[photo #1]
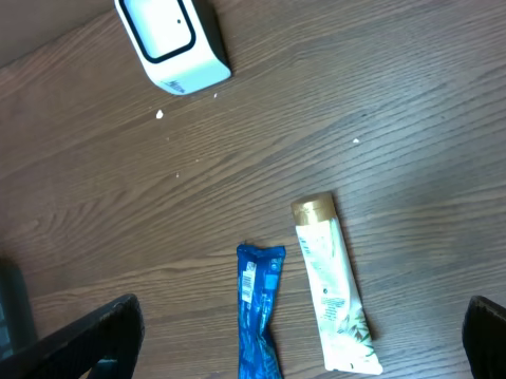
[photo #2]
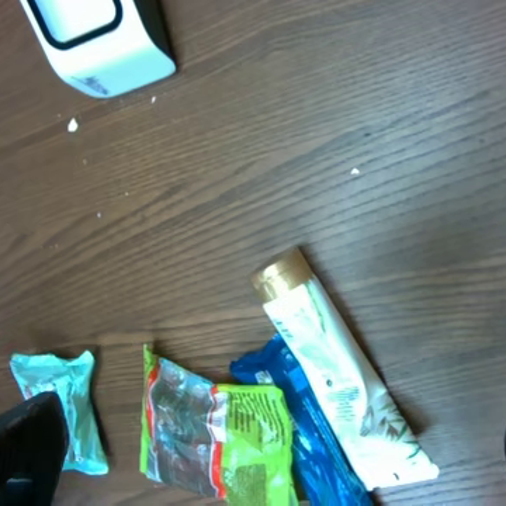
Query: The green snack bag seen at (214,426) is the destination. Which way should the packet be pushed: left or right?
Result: Right
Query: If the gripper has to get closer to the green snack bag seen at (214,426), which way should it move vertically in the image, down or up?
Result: Down
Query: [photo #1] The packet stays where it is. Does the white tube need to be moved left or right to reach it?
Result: Left
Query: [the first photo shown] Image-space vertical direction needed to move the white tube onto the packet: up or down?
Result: Up
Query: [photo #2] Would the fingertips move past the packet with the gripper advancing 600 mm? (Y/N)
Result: Y
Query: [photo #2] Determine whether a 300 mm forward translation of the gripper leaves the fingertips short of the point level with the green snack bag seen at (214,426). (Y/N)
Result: N
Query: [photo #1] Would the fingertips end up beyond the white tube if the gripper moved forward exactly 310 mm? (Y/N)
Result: Y
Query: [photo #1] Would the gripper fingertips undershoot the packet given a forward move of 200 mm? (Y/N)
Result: Y
